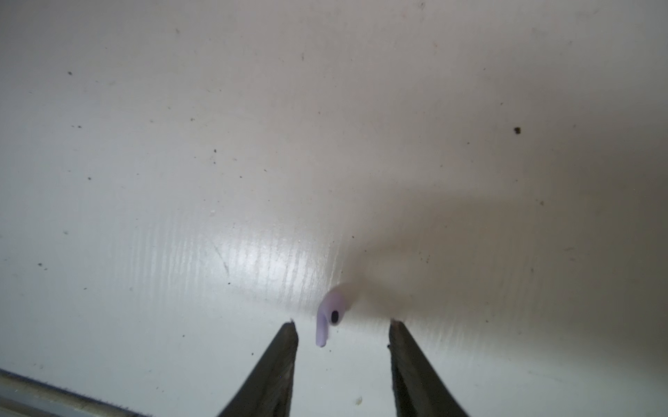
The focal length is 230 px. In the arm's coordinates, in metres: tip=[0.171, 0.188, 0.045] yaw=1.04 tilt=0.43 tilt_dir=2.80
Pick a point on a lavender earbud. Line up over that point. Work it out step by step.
Lavender earbud: pixel (332, 307)
Going straight down, the gripper lands at: (345, 294)
Error right in the picture ~ -0.008 m
Error up in the picture ~ -0.007 m
Picture right, in the arm's axes = (cos(yaw), sin(yaw)) = (cos(1.04), sin(1.04)) = (0.506, 0.862)
Picture up, in the arm's axes = (-sin(yaw), cos(yaw)) = (-0.862, 0.506)
Move = error right * picture right + error up * picture up = -0.008 * (0.506, 0.862) + (-0.007) * (-0.862, 0.506) = (0.002, -0.010) m
Goal = tip + move = (0.171, 0.188) + (0.002, -0.010) = (0.173, 0.178) m
Distance to move = sqrt(0.002**2 + (-0.010)**2) = 0.010 m
Lined up before the move (within 0.02 m)? 0.010 < 0.02, so yes
